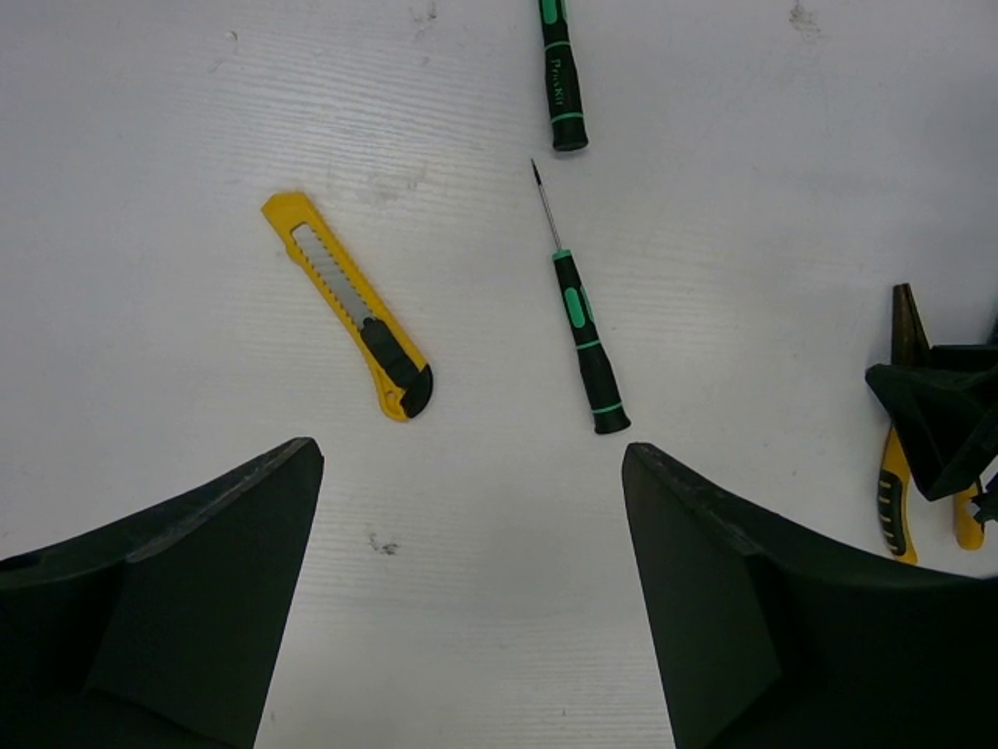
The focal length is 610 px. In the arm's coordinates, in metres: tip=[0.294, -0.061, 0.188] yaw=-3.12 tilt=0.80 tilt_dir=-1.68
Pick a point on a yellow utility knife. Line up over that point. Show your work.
Yellow utility knife: at (346, 303)
Spot straight below the gripper: (439, 386)
Offset right in the picture ~ -0.046 m
Offset up in the picture ~ 0.043 m
Picture right, in the arm's axes = (cos(yaw), sin(yaw)) = (cos(-3.12), sin(-3.12)) = (-1.000, -0.022)
Picture up, in the arm's axes = (-sin(yaw), cos(yaw)) = (0.022, -1.000)
Move = offset right * picture right + offset up * picture up = -0.046 * (-1.000, -0.022) + 0.043 * (0.022, -1.000) = (0.047, -0.042) m
Goal = tip + move = (0.294, -0.061) + (0.047, -0.042) = (0.341, -0.103) m
Distance to move = sqrt(0.047**2 + (-0.042)**2) = 0.063 m
Lined up before the move (within 0.02 m)? 0.063 >= 0.02, so no
